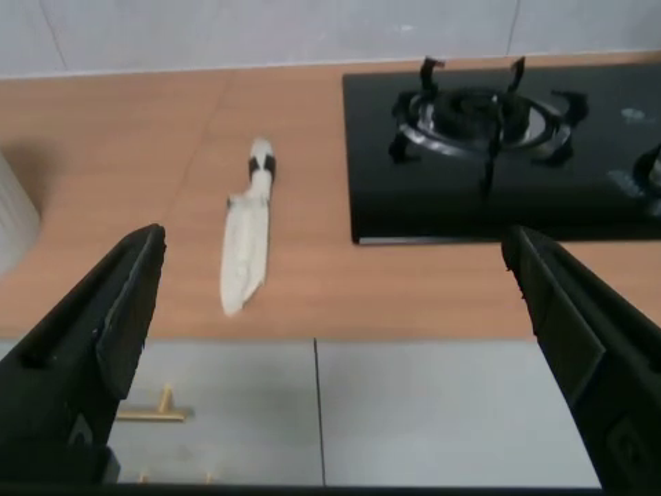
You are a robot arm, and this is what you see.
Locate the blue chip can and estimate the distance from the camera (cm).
This image doesn't seem to have a blue chip can in it.
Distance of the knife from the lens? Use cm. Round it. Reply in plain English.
It's 43 cm away.
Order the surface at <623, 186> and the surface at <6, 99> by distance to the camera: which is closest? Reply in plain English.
The surface at <623, 186>.
